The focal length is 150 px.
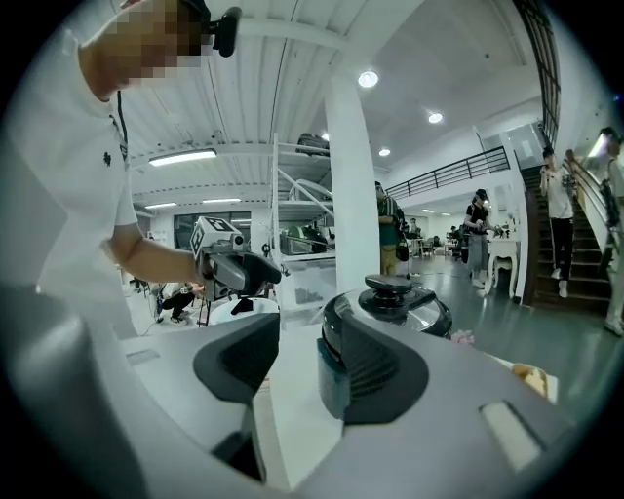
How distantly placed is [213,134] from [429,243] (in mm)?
7203

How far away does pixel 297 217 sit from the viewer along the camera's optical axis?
1.833m

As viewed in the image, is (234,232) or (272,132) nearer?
(234,232)

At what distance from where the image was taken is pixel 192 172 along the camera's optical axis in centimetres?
274.4

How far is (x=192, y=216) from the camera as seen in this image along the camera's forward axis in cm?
495.9

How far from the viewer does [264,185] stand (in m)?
4.256

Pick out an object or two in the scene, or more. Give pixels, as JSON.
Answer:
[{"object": "cooker", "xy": [390, 312]}]

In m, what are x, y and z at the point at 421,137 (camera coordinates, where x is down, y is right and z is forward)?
(-4.424, 4.521, 4.515)

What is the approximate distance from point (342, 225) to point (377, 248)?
302 millimetres

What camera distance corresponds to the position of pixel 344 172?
0.973 m

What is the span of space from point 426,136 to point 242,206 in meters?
8.020

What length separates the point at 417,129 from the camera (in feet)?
13.447

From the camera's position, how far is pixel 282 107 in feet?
5.013

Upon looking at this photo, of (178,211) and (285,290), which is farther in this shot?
(178,211)

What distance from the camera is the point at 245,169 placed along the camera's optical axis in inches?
123.14

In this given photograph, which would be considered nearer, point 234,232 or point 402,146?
point 234,232

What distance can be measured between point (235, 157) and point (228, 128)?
898 millimetres

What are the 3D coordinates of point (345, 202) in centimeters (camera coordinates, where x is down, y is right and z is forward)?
(-28.7, 22.4, 98.0)
